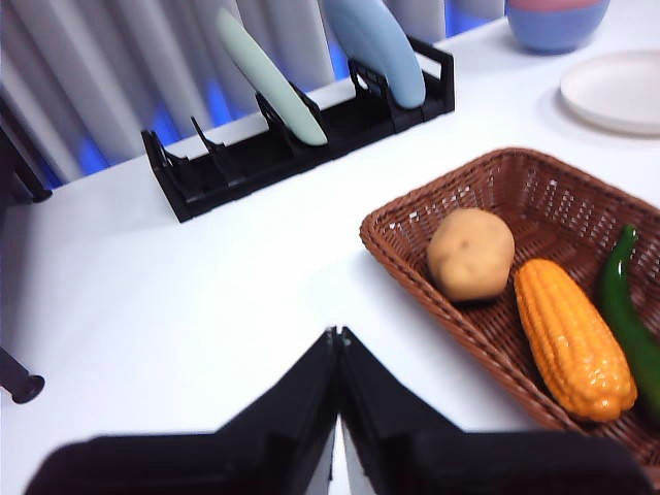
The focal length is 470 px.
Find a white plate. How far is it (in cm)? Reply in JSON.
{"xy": [611, 90], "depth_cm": 60.6}
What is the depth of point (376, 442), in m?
0.075
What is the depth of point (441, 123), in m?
0.626
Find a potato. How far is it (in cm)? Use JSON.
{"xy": [470, 248], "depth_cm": 35.8}
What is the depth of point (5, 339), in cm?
46.5
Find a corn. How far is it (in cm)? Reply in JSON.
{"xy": [575, 351], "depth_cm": 29.3}
